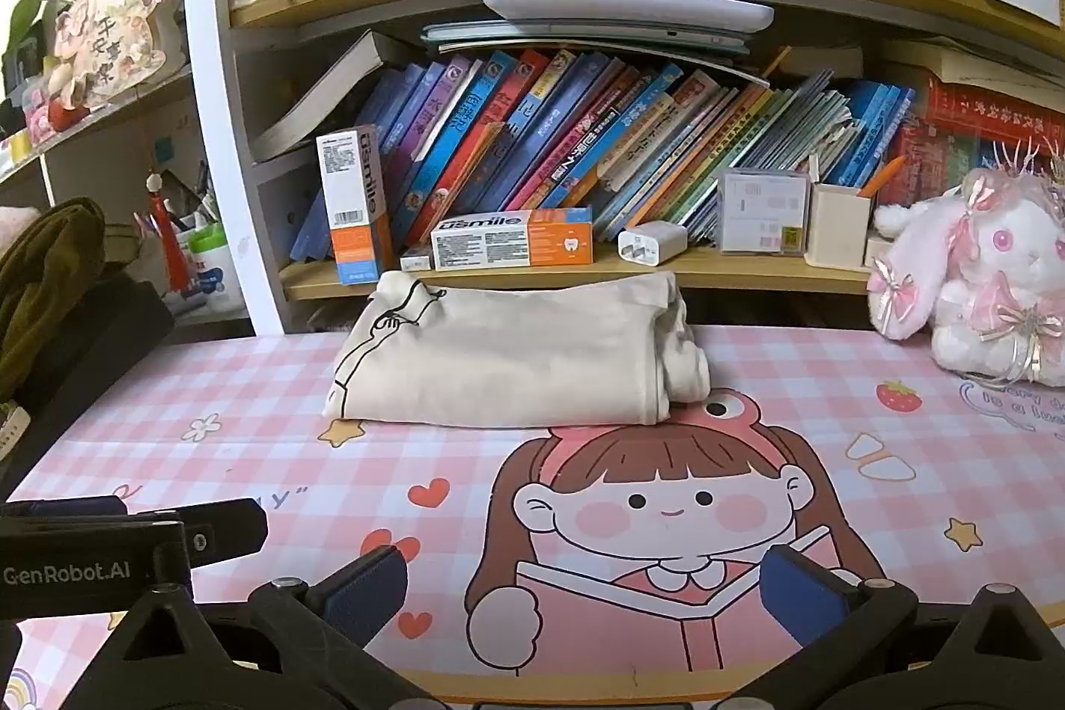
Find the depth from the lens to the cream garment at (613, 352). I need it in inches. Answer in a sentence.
Looking through the camera, the cream garment at (613, 352) is about 13.6 in away.
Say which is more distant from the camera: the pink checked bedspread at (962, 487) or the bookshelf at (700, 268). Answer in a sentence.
Of the pink checked bedspread at (962, 487) and the bookshelf at (700, 268), the more distant from the viewpoint is the bookshelf.
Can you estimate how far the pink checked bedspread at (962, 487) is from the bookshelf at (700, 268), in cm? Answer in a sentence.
distance from the bookshelf at (700, 268) to the pink checked bedspread at (962, 487) is roughly 28.2 cm
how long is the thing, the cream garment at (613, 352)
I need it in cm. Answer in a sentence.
In the real world, the longest dimension of the cream garment at (613, 352) is about 24.0 cm.
